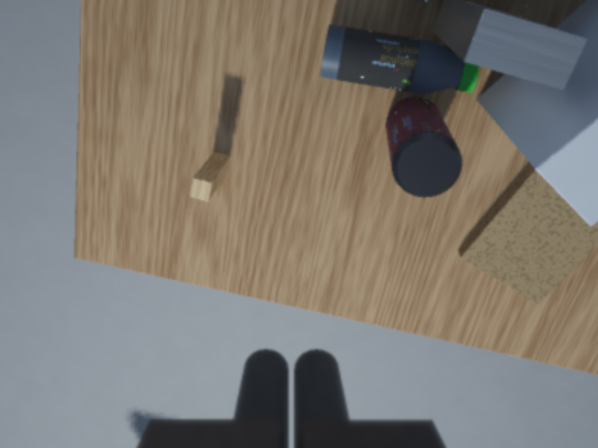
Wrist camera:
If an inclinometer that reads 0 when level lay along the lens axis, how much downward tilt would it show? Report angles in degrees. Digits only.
65
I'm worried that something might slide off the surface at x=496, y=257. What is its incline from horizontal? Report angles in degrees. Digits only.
0
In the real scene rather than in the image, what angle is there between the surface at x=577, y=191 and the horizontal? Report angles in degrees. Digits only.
0
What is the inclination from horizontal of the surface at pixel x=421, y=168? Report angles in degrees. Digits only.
0
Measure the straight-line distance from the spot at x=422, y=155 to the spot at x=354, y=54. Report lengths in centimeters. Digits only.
12.0
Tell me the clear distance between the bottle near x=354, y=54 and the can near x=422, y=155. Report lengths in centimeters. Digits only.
0.7
